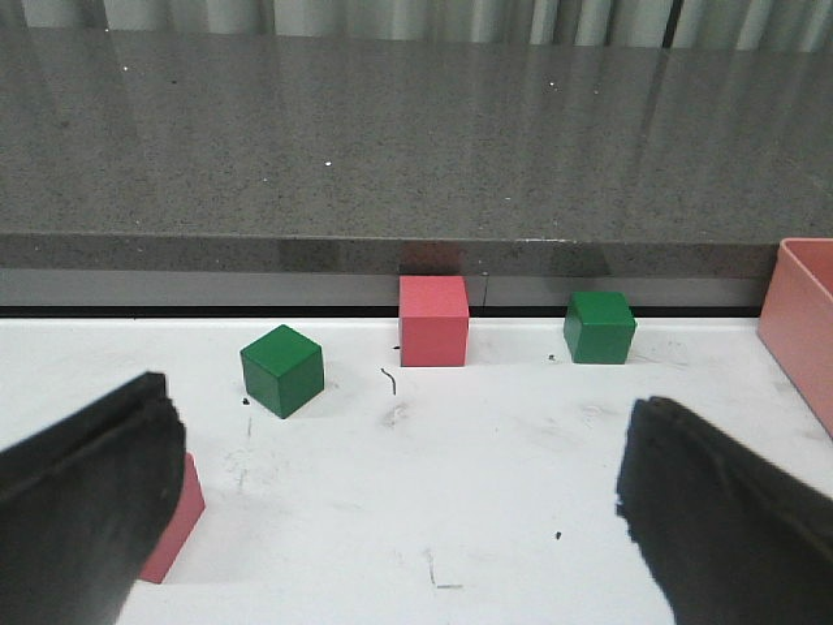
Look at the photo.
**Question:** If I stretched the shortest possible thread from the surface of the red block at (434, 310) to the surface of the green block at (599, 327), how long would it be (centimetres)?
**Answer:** 9.7

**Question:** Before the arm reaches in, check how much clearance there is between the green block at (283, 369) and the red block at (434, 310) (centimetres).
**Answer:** 7.1

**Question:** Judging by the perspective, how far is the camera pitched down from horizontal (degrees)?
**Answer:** 38

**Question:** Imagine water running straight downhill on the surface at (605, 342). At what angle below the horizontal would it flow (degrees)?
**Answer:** 89

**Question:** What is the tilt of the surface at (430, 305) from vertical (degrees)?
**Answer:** 88

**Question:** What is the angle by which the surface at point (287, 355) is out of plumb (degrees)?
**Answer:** 88

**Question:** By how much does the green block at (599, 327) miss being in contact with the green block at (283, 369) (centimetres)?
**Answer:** 22.4

